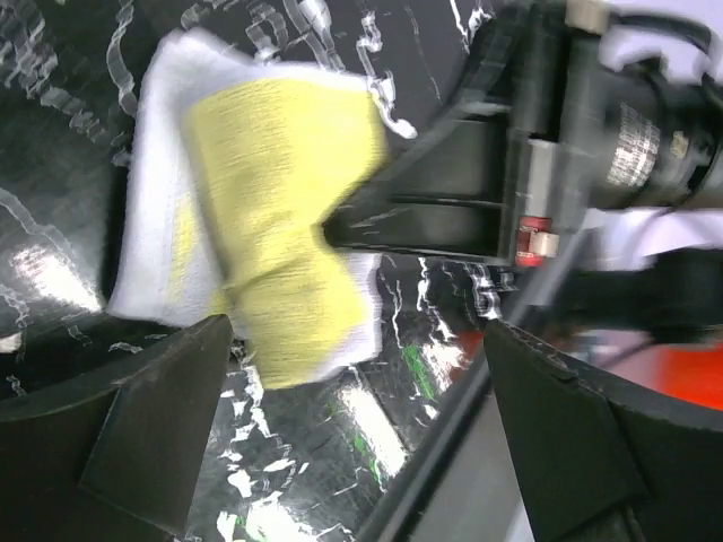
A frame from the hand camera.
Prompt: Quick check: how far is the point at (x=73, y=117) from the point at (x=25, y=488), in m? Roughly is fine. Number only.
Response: 0.14

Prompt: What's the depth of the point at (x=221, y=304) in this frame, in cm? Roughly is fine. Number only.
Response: 18

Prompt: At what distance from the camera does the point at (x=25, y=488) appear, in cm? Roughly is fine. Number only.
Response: 6

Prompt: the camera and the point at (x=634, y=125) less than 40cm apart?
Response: yes

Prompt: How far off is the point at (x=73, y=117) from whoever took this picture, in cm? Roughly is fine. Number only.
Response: 16

